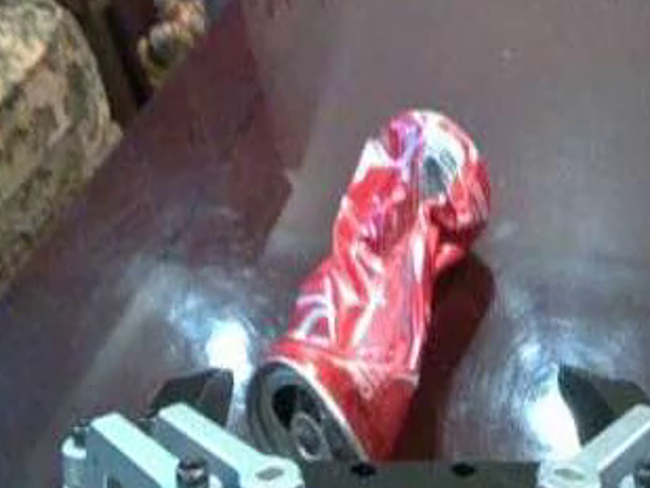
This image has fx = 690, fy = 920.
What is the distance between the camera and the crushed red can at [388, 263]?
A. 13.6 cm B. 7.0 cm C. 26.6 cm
C.
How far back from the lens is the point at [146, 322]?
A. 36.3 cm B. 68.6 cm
A.
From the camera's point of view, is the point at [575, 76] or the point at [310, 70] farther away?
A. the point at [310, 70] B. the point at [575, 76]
A.
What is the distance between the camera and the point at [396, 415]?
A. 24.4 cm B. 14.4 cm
A.
